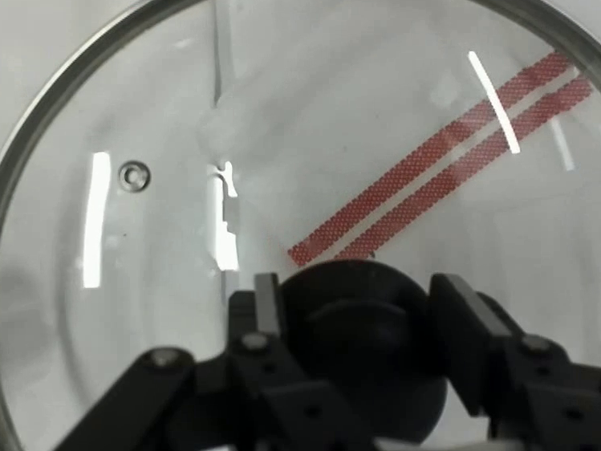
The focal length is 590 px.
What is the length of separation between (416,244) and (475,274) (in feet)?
0.100

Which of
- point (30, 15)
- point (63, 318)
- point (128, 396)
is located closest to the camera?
point (128, 396)

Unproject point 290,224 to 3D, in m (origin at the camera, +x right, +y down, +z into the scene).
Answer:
(-0.005, 0.000, 0.258)

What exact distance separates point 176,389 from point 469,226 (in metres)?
0.189

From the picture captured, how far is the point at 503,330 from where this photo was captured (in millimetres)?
138

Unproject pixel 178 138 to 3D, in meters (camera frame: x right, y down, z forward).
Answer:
(-0.052, -0.037, 0.247)

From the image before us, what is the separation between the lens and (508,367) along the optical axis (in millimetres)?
126

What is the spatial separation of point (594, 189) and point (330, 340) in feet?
0.569

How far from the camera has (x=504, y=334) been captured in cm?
13.6

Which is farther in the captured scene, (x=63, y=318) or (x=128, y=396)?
(x=63, y=318)

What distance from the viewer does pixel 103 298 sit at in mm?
256

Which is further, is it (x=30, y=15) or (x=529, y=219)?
(x=529, y=219)

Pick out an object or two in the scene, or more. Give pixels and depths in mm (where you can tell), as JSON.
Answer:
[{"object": "small vent ring", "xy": [135, 175]}, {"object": "lid", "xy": [330, 189], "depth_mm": 257}]

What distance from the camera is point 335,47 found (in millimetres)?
246

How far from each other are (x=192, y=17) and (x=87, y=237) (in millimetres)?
103

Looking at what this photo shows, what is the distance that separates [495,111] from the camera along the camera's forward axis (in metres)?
0.257

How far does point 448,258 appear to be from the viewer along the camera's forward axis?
26.7 cm

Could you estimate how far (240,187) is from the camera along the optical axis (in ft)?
0.829
